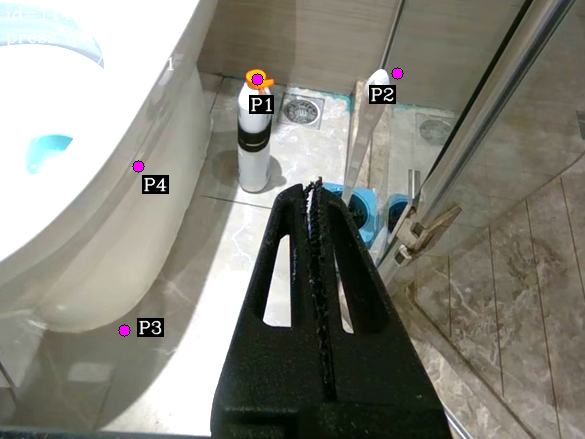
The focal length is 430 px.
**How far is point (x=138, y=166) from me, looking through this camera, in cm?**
50.6

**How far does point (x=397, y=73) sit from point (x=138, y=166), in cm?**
64.9

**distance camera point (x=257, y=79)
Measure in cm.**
67.6

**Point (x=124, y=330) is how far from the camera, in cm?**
72.2

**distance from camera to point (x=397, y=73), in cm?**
94.3

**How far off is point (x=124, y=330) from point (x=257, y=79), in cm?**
47.2

